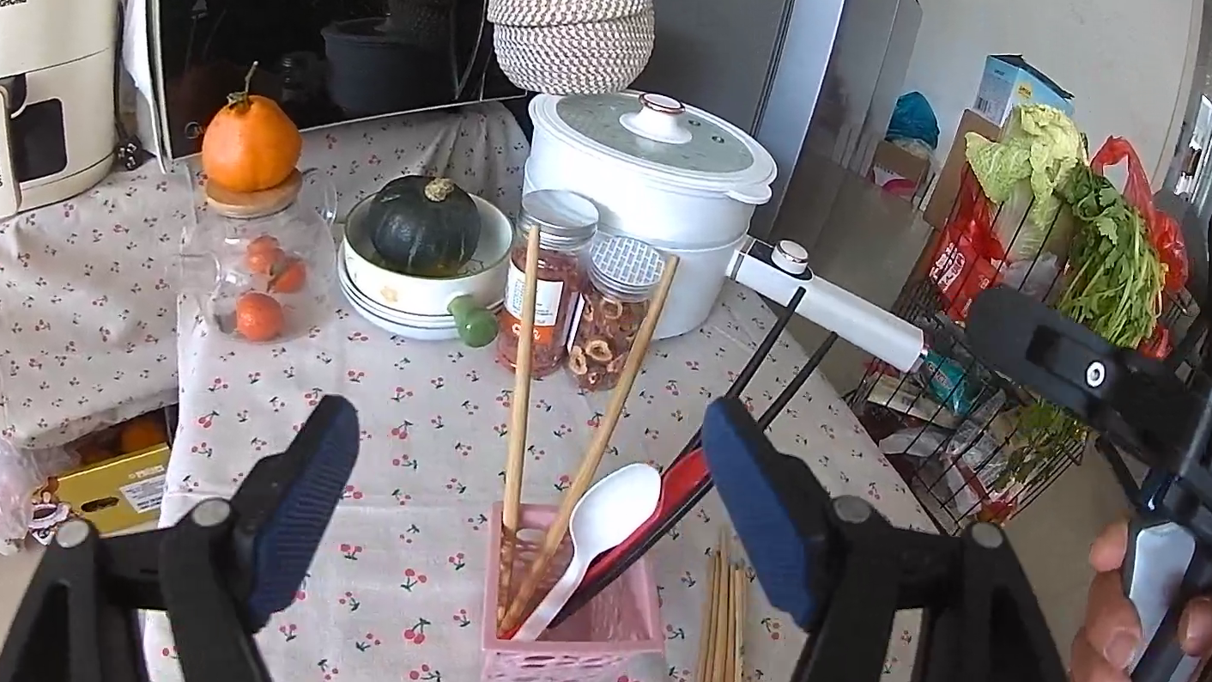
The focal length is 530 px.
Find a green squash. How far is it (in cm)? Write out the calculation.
Pixel: (421, 219)
Edge pixels: (365, 218), (480, 232)
Size in pixels = √((480 - 365)² + (232 - 218)²) = 116 px
Physical size ≈ 9.8 cm
Distance from the camera = focal length × physical size / size in pixels = 530 × 9.8 / 116 = 44.8 cm
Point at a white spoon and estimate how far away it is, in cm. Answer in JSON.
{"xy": [621, 502], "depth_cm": 21.5}
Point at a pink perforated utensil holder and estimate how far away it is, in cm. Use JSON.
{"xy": [621, 626], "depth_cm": 21.2}
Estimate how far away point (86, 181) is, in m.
0.390
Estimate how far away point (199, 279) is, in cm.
34.8
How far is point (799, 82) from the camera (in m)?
0.562
